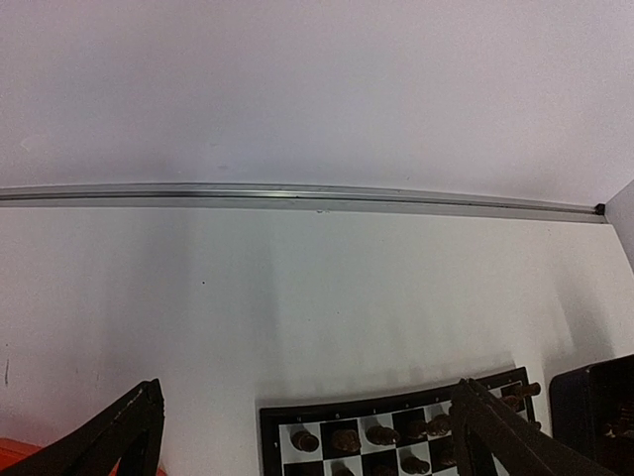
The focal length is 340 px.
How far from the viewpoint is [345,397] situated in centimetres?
26.9

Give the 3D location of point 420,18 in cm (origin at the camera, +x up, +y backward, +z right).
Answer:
(17.4, -22.6, 9.2)

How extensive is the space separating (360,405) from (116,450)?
0.231m

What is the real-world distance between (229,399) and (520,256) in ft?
1.298

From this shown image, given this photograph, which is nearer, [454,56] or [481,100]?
[454,56]

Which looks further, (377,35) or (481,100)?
(481,100)

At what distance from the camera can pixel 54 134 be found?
274 millimetres

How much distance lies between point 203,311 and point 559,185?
56.8 centimetres

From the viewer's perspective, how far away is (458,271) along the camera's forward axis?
0.361 m

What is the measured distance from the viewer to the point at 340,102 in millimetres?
301

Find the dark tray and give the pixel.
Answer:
(589,407)

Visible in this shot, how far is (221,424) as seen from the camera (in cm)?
23.9

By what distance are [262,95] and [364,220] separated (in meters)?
0.175

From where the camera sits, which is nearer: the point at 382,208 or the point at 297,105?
the point at 297,105

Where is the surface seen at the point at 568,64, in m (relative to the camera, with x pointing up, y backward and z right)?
(0.180, -0.255, 0.280)

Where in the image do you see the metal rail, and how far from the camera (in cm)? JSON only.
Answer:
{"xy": [298, 194], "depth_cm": 38.8}

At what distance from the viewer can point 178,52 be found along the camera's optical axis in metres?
0.233

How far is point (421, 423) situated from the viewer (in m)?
0.245

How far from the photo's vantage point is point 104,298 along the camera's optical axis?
10.68 inches
